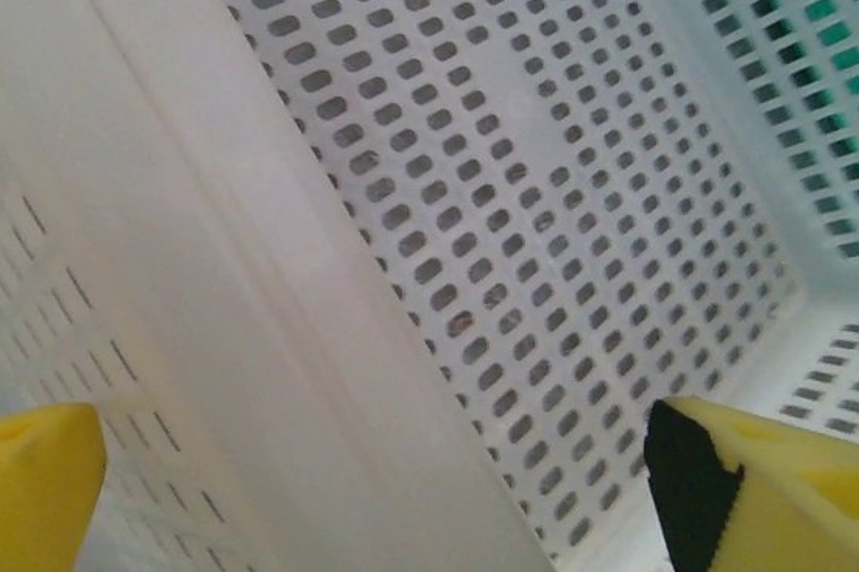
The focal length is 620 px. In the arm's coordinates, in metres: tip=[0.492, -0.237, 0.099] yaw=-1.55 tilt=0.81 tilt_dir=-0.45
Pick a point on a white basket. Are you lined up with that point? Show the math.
White basket: at (562, 55)
Going straight down, the gripper lands at: (369, 431)
Offset right in the picture: about 0.134 m
Offset up in the picture: about 0.135 m
Picture right, in the arm's axes = (cos(yaw), sin(yaw)) = (cos(-1.55), sin(-1.55)) = (0.021, -1.000)
Picture up, in the arm's axes = (-sin(yaw), cos(yaw)) = (1.000, 0.021)
Move = offset right * picture right + offset up * picture up = 0.134 * (0.021, -1.000) + 0.135 * (1.000, 0.021) = (0.138, -0.131) m
Goal = tip + move = (0.492, -0.237) + (0.138, -0.131) = (0.630, -0.368) m
Length of the move = sqrt(0.138^2 + (-0.131)^2) = 0.190 m
Lined up (within 0.02 m)? 0.190 >= 0.02, so no
